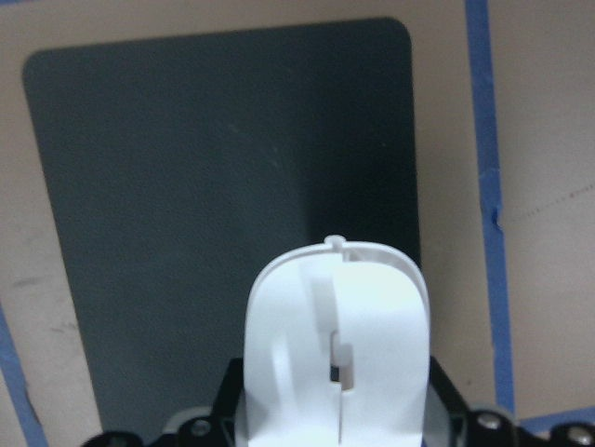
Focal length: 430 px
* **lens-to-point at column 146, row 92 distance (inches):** 7.2
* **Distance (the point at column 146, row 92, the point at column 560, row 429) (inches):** 7.3
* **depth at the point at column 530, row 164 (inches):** 7.8
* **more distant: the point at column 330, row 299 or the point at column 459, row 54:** point at column 459, row 54
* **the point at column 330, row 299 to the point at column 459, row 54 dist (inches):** 5.0
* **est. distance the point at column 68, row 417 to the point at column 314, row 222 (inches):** 6.1
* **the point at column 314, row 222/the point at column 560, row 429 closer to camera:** point at column 560, row 429
